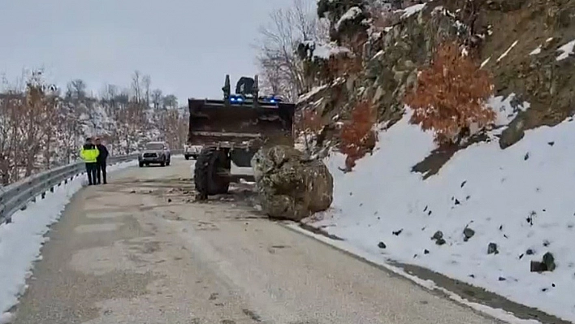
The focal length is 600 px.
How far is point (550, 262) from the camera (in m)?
6.59
